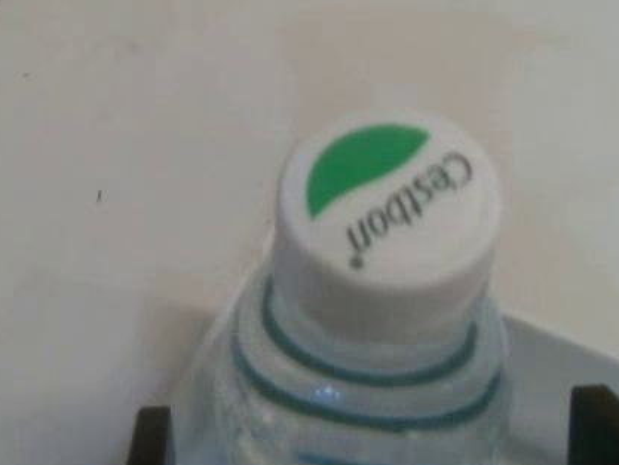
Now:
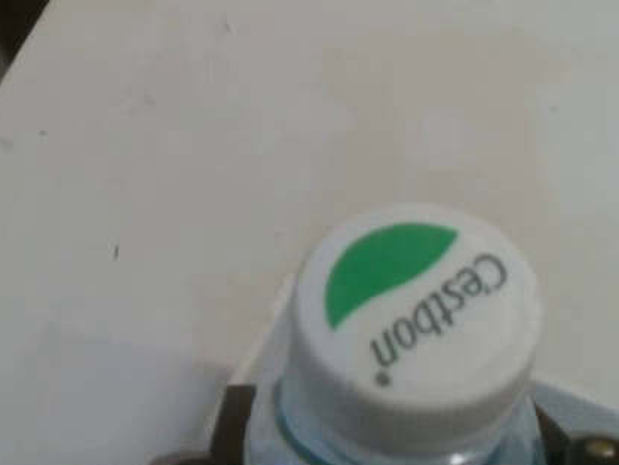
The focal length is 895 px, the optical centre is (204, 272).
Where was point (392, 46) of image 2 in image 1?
[376, 4]
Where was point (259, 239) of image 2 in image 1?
[240, 190]
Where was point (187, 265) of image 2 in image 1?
[169, 213]
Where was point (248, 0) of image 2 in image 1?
out of view
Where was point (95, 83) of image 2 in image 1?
[78, 30]
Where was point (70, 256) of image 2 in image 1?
[51, 201]
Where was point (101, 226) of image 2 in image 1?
[83, 172]
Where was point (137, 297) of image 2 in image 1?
[118, 243]
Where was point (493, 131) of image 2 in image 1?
[473, 91]
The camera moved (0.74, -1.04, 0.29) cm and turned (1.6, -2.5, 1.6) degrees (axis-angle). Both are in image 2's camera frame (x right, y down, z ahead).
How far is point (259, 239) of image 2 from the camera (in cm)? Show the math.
Match in image 1: (240, 190)
Lens distortion: small
Corrected for the turn = (240, 190) rotated by (-1.6, 2.5, -1.6) degrees = (277, 213)
Shift in y = 213 − 239 = -26 px
Pixels from centre = 213 − 272 = -59 px
Depth = (focal length × move down − pixels from centre × move ahead) ÷ shift = (895 × (-1.04) − (-59) × 0.29) ÷ (-26) = (-930.8 − (-17.11)) ÷ (-26) = -913.69 ÷ (-26) = 35.1 cm
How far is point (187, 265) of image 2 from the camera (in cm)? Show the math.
Match in image 1: (169, 213)
Lens distortion: small
Corrected for the turn = (169, 213) rotated by (-1.6, 2.5, -1.6) degrees = (207, 239)
Shift in y = 239 − 265 = -26 px
Pixels from centre = 239 − 272 = -33 px
Depth = (focal length × move down − pixels from centre × move ahead) ÷ shift = (895 × (-1.04) − (-33) × 0.29) ÷ (-26) = (-930.8 − (-9.57)) ÷ (-26) = -921.23 ÷ (-26) = 35.4 cm
